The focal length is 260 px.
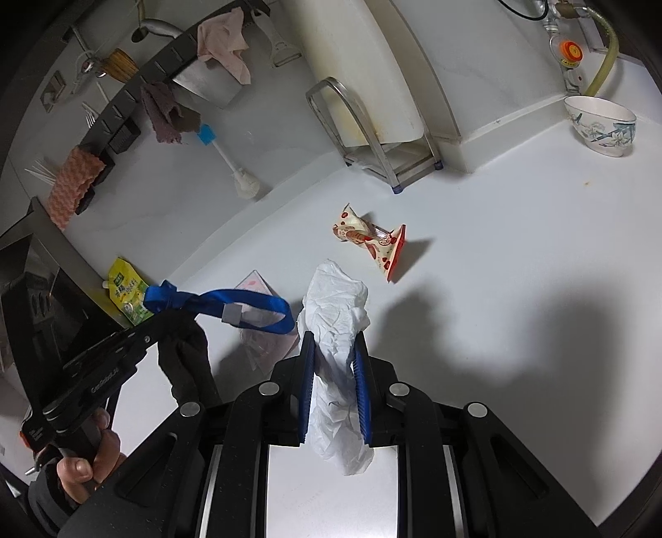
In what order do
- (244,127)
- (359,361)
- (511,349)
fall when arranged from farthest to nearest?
(244,127) > (511,349) > (359,361)

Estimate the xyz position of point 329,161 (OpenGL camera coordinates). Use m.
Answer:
(-0.005, 0.239, -0.466)

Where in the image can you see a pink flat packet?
(255,285)

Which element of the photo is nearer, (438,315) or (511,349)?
(511,349)

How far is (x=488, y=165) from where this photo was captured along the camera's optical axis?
24.2cm

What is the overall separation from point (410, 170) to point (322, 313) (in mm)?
254

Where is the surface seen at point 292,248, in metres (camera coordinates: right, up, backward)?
(-0.055, 0.047, -0.345)

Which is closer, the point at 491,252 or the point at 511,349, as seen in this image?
the point at 511,349

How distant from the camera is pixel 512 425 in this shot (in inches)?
3.63

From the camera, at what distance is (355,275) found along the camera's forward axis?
23.9 cm

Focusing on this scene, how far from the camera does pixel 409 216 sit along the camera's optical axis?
10.12 inches

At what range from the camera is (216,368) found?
9.93 inches

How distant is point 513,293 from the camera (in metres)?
0.141

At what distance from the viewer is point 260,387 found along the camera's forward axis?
0.077 meters

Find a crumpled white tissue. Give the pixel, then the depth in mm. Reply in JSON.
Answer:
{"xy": [334, 306], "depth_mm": 114}

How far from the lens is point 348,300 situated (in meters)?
0.114

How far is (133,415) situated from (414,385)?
44.2cm

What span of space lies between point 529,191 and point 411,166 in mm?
153

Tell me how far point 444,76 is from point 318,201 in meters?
0.279

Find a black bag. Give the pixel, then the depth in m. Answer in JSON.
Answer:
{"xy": [186, 351], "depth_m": 0.167}
